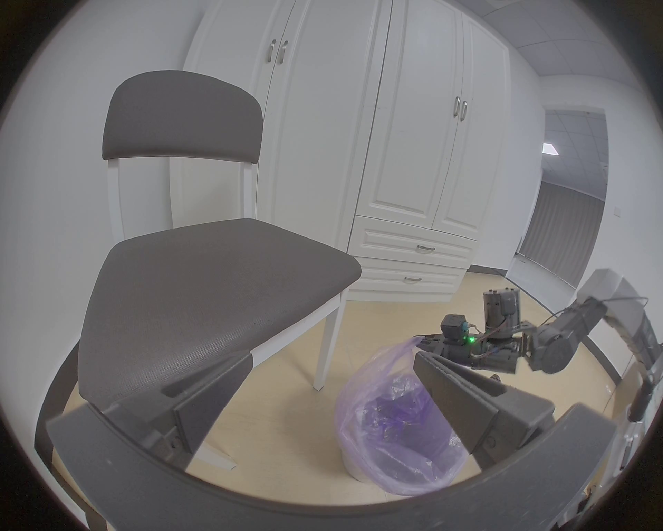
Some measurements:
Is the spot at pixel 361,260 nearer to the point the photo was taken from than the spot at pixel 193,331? no
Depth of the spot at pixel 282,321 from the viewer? 7 inches
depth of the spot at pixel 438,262 35 inches
